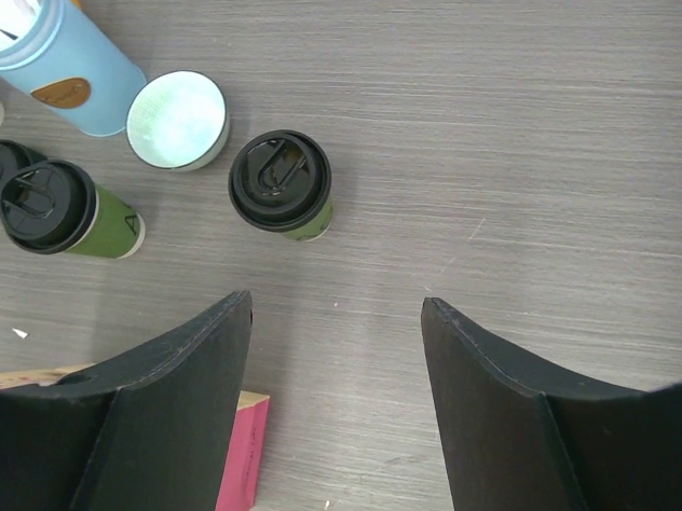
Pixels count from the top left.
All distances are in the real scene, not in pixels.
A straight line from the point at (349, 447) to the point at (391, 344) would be 109 mm long.
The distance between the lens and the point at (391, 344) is 427 mm.
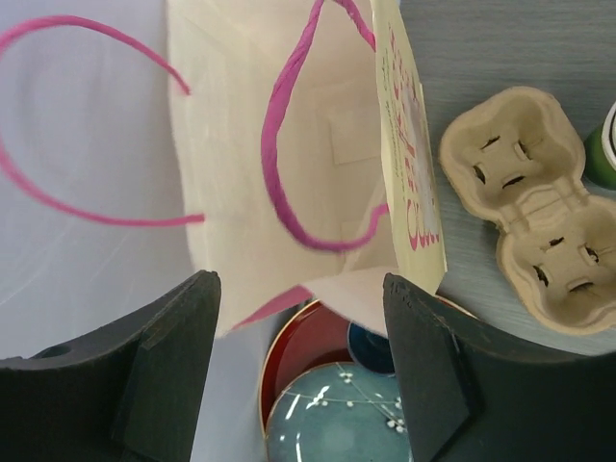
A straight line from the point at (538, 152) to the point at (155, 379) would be 373 mm long.
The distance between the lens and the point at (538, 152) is 345 mm.
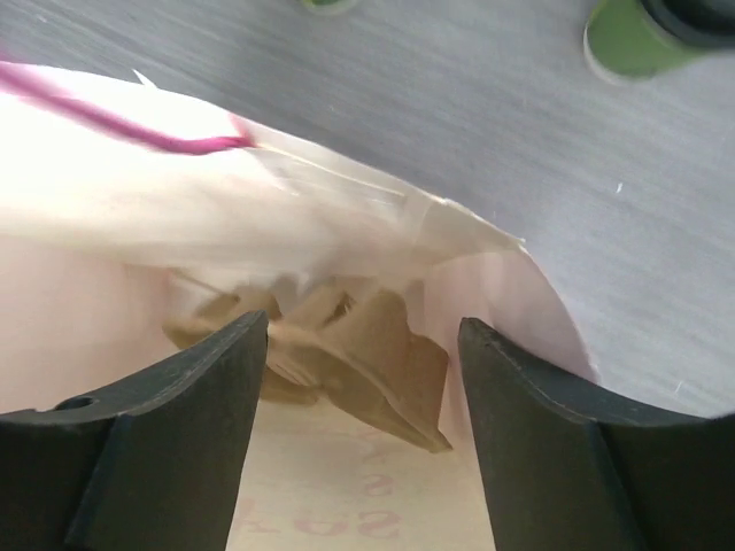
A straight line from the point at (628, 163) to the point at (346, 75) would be 217 mm long.
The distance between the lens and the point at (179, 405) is 83 mm.
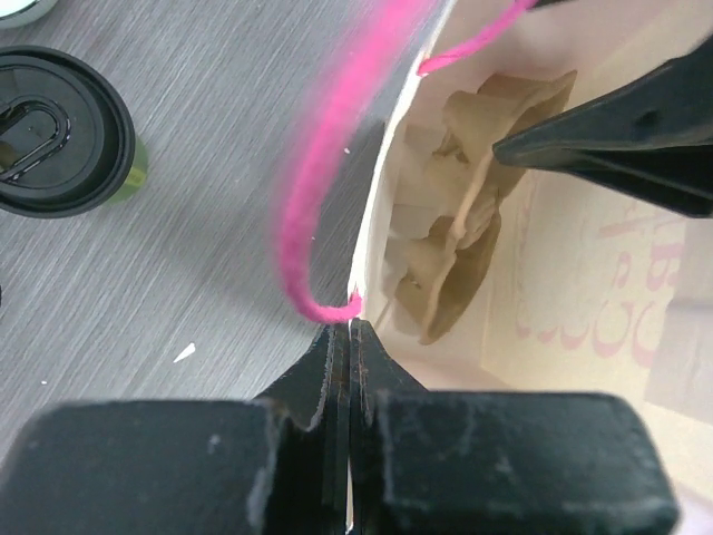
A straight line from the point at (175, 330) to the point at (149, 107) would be 178 mm long.
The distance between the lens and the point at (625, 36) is 220 mm.
